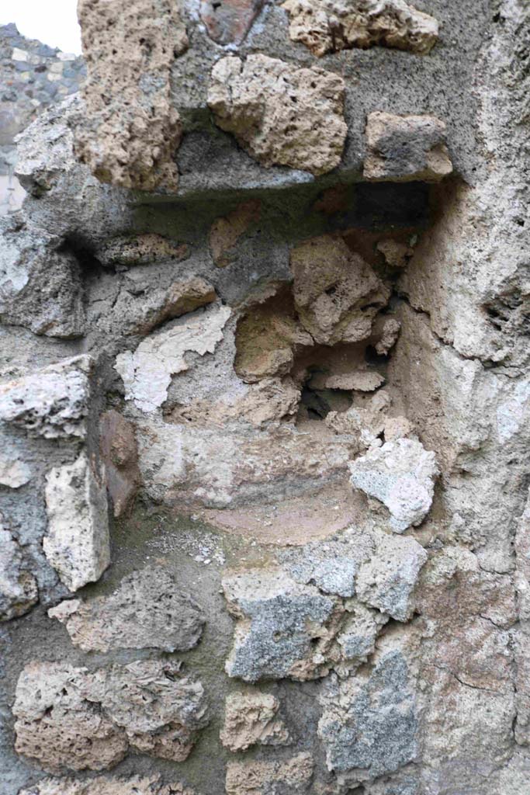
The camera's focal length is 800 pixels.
How long is the rough stone block at (134,616) from one end to the other? No need to be exact.

14 cm.

What distance separates the rough stone block at (134,616) from the camera? No need to be exact.

78 cm.

